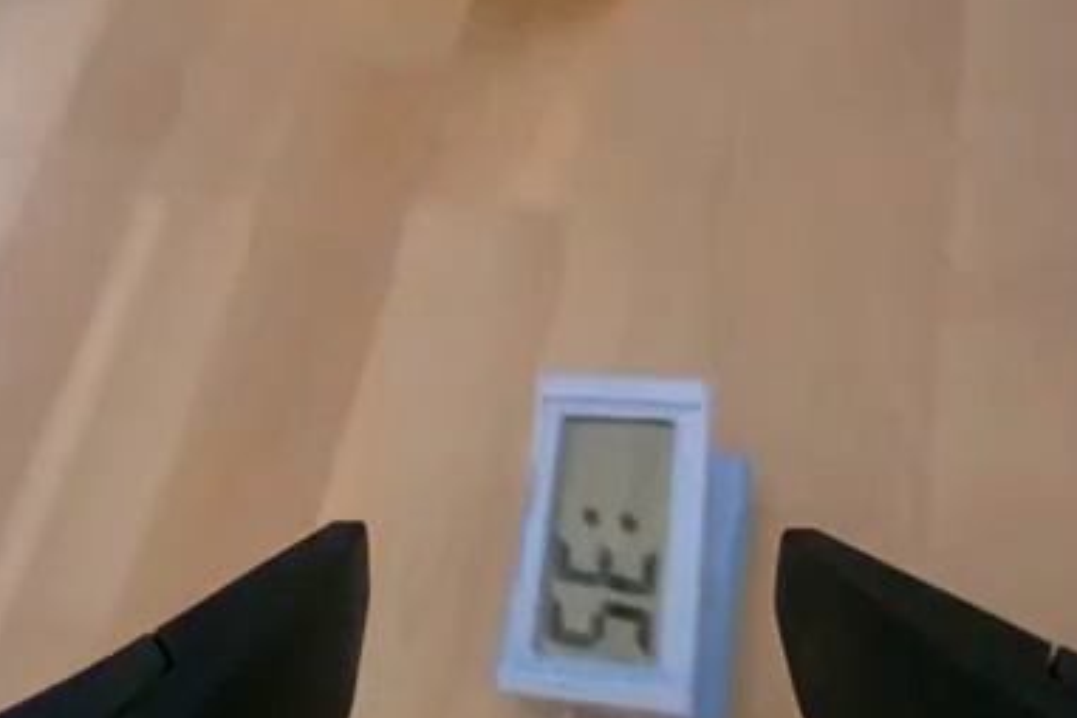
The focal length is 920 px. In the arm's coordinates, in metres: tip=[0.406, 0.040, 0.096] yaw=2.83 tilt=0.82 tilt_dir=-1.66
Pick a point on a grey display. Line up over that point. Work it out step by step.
Grey display: at (617, 566)
Where the gripper would land: (621, 653)
Offset right in the picture ≈ 0.000 m
Offset up in the picture ≈ 0.016 m
Picture right, in the arm's axes = (cos(yaw), sin(yaw)) = (cos(2.83), sin(2.83)) = (-0.952, 0.307)
Picture up, in the arm's axes = (-sin(yaw), cos(yaw)) = (-0.307, -0.952)
Move = offset right × picture right + offset up × picture up = 0.000 × (-0.952, 0.307) + 0.016 × (-0.307, -0.952) = (-0.005, -0.015) m
Target = tip + move = (0.406, 0.040) + (-0.005, -0.015) = (0.401, 0.025) m
Distance to move = √((-0.005)² + (-0.015)²) = 0.016 m
Already lined up (within 0.02 m)? 0.016 < 0.02, so yes
